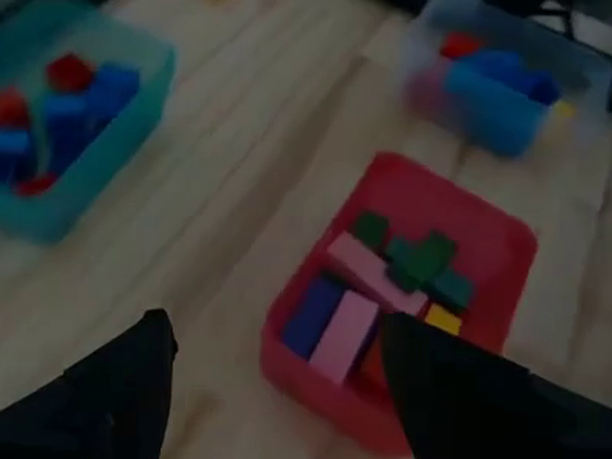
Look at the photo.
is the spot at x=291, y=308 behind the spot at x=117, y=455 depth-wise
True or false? True
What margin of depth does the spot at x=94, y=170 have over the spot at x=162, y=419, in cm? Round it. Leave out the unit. 24
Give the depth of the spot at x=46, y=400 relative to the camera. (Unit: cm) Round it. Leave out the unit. 6
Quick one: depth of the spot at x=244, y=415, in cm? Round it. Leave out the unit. 30
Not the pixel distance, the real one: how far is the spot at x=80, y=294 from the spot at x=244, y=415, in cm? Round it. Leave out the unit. 14
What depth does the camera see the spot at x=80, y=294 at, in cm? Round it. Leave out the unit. 32
